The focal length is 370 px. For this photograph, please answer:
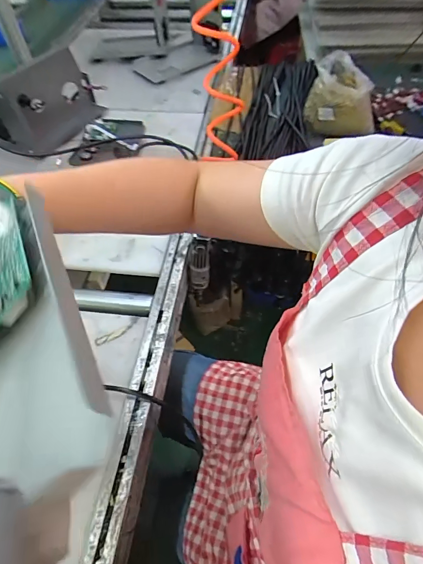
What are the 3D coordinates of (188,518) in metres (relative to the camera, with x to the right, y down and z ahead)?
(-0.040, 0.424, 0.655)

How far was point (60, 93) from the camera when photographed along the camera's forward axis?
1034 millimetres

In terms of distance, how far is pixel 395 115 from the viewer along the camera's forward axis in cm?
100.4

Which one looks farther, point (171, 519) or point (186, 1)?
point (186, 1)

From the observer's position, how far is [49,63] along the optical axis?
36.75 inches

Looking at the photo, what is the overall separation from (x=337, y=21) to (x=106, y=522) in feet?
4.535

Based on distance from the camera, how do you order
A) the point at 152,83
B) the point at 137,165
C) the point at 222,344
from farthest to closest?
the point at 222,344, the point at 152,83, the point at 137,165

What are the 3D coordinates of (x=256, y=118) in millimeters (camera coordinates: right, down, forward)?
(128, -465, 1042)

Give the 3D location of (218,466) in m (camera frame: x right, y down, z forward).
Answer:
(0.011, 0.322, 0.637)

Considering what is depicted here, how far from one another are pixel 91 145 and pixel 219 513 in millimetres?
867

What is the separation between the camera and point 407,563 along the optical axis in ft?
0.585

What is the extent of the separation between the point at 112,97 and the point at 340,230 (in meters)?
1.034

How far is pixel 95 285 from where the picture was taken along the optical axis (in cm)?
100.7

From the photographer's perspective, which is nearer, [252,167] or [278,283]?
[252,167]

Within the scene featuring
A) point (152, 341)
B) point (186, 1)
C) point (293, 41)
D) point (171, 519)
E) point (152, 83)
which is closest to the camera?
point (152, 341)

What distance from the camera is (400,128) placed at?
0.982m

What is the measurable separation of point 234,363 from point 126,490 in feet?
1.017

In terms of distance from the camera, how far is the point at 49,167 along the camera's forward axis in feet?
3.031

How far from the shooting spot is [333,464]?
9.32 inches

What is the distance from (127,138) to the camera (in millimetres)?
947

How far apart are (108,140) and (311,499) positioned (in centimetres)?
93.0

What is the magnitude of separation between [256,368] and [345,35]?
3.416 feet

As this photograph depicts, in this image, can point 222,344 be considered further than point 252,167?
Yes
